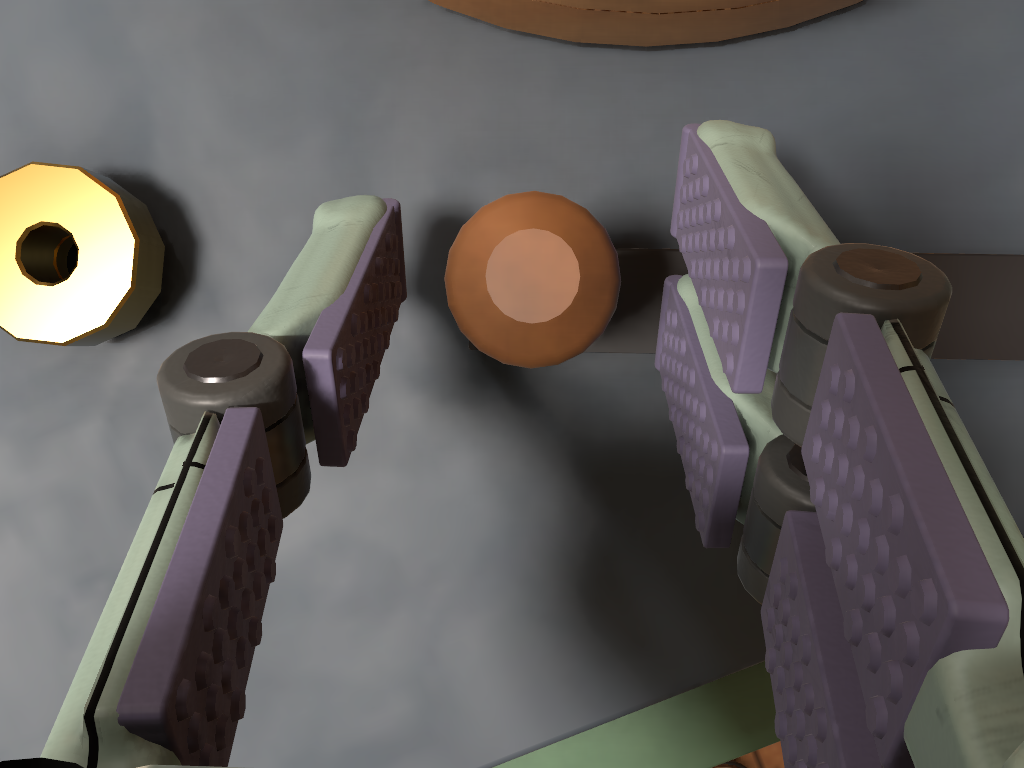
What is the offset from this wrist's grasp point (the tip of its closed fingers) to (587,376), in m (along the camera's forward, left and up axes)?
(0.042, -0.012, -0.011)

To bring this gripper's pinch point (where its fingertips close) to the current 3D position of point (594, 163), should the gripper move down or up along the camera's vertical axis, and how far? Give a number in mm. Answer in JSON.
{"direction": "up", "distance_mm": 31}

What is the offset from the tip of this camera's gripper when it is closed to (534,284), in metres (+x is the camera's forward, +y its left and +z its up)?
(-0.021, 0.001, 0.000)

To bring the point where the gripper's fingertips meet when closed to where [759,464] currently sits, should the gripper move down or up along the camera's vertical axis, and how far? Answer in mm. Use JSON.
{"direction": "down", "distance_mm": 22}

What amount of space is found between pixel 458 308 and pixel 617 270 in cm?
2.2

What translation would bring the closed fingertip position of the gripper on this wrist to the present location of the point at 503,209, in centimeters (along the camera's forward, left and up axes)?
(-1.9, 0.4, 1.0)

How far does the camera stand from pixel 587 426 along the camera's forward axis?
17.2 centimetres

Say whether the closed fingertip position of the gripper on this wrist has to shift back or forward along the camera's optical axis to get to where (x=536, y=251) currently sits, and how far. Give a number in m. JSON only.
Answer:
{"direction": "back", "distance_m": 0.022}

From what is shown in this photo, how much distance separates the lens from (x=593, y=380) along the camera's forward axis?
0.564 ft

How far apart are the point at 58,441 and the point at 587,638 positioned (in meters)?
0.115

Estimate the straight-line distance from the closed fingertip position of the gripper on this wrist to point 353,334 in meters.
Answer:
0.031

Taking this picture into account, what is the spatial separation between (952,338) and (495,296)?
0.331 ft

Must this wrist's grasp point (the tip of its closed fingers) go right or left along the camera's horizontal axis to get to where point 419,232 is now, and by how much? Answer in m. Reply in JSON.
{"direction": "left", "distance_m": 0.022}

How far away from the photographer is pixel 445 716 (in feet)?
0.576

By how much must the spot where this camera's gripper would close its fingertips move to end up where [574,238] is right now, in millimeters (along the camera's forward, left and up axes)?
(-21, -5, 6)

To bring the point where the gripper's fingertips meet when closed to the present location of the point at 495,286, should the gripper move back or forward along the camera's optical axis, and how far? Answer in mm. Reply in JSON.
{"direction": "back", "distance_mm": 21}

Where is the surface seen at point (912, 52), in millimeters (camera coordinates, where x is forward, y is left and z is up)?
(167, -79, 65)

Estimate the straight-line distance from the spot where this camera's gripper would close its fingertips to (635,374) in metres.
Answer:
0.048

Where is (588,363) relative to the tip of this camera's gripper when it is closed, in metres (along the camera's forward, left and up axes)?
(0.042, -0.012, -0.008)

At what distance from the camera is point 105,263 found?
0.156 metres
